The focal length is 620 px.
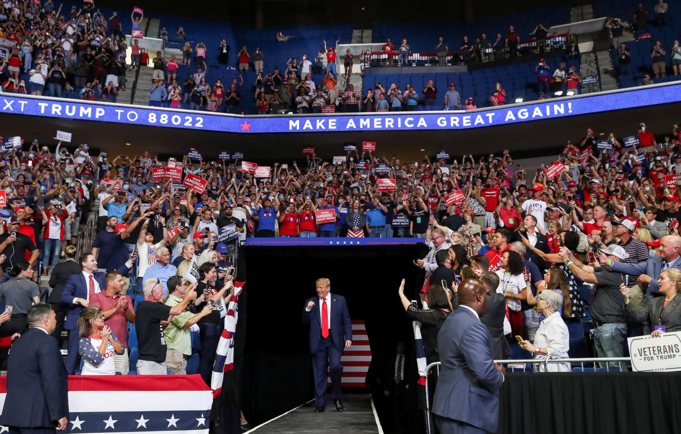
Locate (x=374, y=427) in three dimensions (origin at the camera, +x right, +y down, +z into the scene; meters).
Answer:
(0.40, 2.51, 7.38)

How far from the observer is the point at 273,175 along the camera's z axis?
2048 centimetres

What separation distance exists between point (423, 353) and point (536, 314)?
1.66 m

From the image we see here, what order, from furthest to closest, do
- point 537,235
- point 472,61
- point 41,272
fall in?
point 472,61 → point 41,272 → point 537,235

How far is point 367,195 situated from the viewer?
1491cm

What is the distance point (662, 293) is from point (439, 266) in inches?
102

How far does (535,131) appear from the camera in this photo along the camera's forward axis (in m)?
22.0

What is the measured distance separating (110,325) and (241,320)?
190 cm

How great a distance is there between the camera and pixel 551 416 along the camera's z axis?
5758mm

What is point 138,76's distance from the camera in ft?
74.9

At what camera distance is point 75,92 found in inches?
792

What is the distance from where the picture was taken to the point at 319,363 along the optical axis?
8352 mm

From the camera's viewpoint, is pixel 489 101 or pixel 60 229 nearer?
pixel 60 229

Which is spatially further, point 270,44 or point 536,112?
point 270,44

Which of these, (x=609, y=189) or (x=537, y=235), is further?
(x=609, y=189)

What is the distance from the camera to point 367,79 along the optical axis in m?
24.9

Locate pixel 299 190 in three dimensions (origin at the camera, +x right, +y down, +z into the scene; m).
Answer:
(-1.12, -0.72, 16.83)

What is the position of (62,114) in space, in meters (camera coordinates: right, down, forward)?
(-8.74, -3.22, 19.55)

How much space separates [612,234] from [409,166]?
10.3 meters

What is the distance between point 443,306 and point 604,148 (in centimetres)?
1182

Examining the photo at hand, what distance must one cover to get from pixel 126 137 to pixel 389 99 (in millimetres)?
9597

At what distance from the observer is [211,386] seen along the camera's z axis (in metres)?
7.41

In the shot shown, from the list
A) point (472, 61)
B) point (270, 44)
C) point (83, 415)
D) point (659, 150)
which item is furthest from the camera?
point (270, 44)
